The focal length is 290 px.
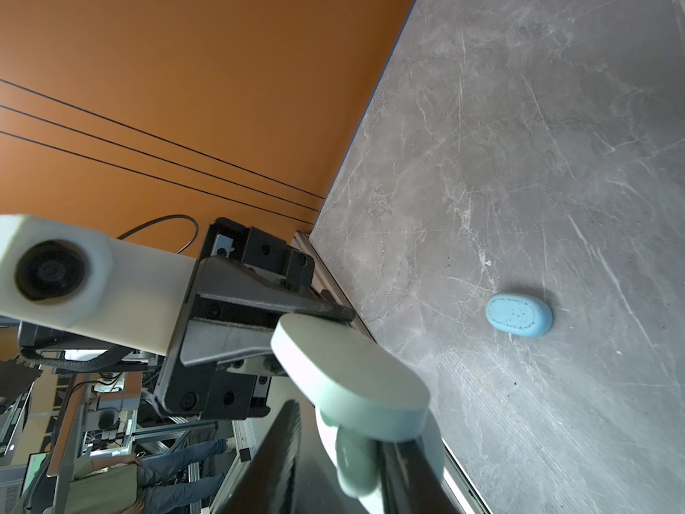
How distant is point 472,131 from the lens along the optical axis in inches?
15.70

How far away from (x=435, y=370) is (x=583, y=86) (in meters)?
0.348

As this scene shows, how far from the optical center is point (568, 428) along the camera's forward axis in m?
0.274

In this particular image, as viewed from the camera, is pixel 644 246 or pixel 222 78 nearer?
pixel 644 246

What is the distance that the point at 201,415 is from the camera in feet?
0.482

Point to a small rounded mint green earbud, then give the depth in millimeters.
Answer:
(355, 467), 88 millimeters

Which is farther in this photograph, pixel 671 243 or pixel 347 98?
pixel 347 98

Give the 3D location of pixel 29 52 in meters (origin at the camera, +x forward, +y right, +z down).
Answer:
(0.403, -0.454, -0.278)

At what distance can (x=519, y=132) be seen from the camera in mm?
349

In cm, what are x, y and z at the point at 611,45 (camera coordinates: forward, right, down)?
(29.1, 27.4, -20.2)

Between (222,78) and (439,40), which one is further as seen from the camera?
(222,78)

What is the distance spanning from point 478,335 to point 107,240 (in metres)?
0.361

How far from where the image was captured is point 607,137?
282 mm

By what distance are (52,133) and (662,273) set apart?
797 mm

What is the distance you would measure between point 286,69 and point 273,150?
15.1cm

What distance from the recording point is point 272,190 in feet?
2.220

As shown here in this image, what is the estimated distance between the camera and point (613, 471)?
0.247 meters

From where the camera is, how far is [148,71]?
47.0cm
